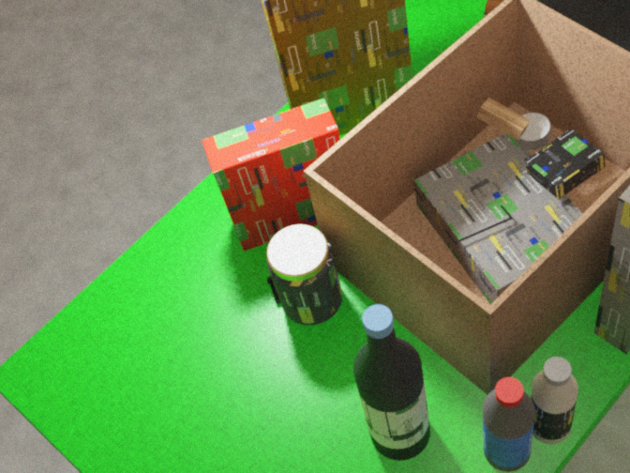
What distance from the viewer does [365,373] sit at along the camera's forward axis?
1048 mm

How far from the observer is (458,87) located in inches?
52.71

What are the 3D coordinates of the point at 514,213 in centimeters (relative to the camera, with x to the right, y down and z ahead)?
(26.7, -3.1, 130.2)

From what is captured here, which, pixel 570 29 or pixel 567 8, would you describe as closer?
pixel 570 29

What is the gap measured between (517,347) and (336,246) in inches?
10.80

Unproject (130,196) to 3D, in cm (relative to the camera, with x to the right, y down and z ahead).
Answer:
(-46.8, -10.1, 248.7)

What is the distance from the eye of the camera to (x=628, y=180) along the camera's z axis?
1.129 metres

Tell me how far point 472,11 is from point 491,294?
22.05 inches

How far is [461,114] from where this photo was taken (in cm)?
139.0

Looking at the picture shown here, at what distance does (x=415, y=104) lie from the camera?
4.208ft

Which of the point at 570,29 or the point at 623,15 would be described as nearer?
the point at 570,29

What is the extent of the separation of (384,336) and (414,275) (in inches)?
7.08

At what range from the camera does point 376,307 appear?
3.234 ft

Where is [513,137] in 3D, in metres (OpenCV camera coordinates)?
(0.272, -0.136, 1.333)

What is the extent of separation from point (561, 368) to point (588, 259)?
182mm

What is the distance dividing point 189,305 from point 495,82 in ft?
1.781

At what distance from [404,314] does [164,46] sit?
1.714 metres

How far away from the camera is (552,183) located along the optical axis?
127.8 centimetres

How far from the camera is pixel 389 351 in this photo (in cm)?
101.2

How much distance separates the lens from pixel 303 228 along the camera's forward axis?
1.260 m
